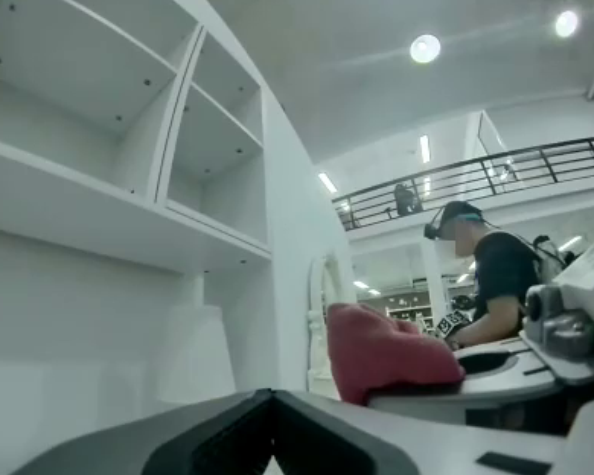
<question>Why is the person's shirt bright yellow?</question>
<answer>It isn't yellow; it's dark.</answer>
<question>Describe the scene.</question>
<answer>A white shelving unit with empty compartments fills the left side, above a white surface with dark gripper parts at the bottom edge. On the right, a person in a dark top with a cap and headgear stands near a table with a red, soft-looking item. Behind them is a bright indoor space with an upper level and a railing.</answer>
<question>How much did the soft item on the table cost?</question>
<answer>I can't tell its price from the photo.</answer>
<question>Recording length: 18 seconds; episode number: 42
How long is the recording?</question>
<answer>The recording is 18 seconds long.</answer>
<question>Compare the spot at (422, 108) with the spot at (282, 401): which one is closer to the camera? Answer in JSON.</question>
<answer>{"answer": "spot at (282, 401)"}</answer>
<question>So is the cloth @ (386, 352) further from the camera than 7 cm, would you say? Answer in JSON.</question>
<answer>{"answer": true}</answer>
